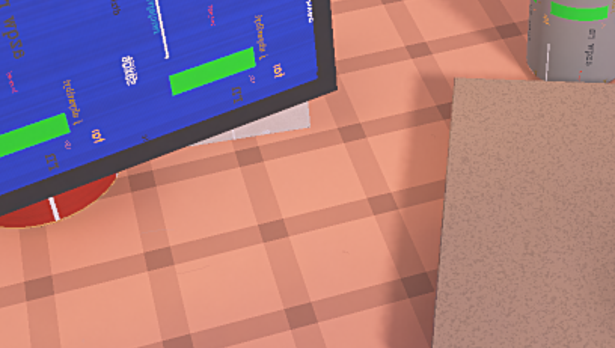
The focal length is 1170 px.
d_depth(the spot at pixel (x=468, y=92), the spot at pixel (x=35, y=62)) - 156 mm
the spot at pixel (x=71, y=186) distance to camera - 485 mm
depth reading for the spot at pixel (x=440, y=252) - 520 mm
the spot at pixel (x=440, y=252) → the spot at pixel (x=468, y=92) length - 110 mm
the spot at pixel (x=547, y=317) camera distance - 489 mm
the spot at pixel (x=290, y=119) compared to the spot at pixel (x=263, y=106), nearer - the spot at pixel (x=263, y=106)
